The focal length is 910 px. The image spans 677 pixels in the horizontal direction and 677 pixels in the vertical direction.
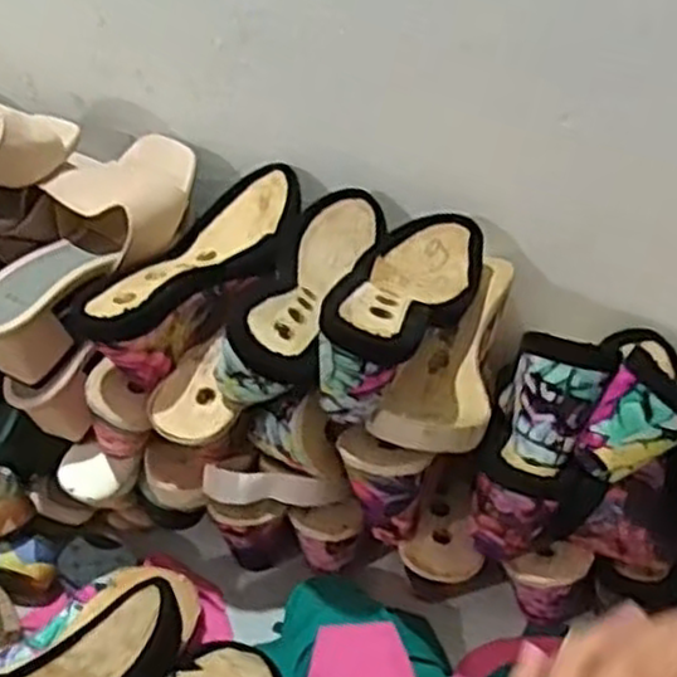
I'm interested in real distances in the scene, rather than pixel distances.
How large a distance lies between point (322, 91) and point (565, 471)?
33.8 cm

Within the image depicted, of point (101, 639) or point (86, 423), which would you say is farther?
point (86, 423)

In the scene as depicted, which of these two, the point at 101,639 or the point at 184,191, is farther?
the point at 184,191

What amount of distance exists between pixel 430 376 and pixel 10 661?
349mm

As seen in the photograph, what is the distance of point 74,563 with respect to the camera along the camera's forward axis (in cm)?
69.4

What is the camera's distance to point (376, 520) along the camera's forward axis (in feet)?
2.05

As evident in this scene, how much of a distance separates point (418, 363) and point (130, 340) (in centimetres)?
20.8

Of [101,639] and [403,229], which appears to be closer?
[101,639]

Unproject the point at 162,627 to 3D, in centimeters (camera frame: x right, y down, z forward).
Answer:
(-11.4, 18.8, 58.0)

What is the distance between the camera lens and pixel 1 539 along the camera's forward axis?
0.69 metres

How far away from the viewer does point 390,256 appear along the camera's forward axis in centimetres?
68.7

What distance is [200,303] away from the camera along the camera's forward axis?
66.4cm

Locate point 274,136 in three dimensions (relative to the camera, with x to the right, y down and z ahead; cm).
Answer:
(-5.1, -15.9, 73.5)

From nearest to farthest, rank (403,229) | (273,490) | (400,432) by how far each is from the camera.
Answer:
(400,432), (273,490), (403,229)

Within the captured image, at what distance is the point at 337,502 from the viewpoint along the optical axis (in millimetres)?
669

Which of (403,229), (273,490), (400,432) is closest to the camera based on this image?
(400,432)

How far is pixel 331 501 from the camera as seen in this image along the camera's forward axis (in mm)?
667

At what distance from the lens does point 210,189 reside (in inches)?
30.32

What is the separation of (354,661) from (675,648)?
34.7 centimetres

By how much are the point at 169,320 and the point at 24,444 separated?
18.9cm

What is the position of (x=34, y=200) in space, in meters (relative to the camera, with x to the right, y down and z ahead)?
(-0.232, -0.105, 0.696)

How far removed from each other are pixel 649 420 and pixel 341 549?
0.25m

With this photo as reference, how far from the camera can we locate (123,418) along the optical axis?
0.64 metres
